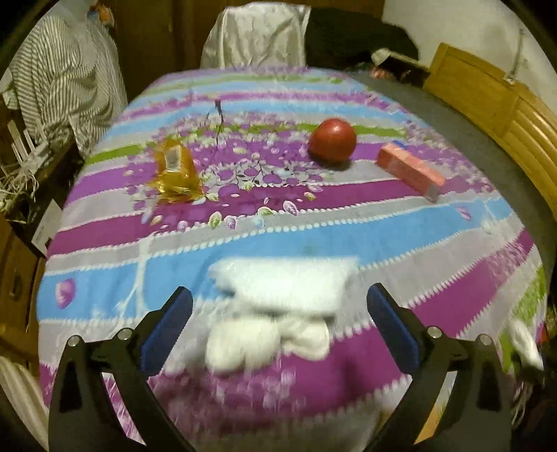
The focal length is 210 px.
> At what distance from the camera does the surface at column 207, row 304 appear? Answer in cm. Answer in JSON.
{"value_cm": 16.1}
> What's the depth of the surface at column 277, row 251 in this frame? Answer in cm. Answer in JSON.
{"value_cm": 19.9}
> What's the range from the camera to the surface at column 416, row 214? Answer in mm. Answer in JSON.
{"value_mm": 259}
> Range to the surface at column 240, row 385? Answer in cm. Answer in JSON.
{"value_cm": 12.3}
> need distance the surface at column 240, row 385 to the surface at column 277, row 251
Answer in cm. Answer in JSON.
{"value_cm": 12.3}
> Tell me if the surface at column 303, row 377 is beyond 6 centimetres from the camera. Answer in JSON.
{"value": true}
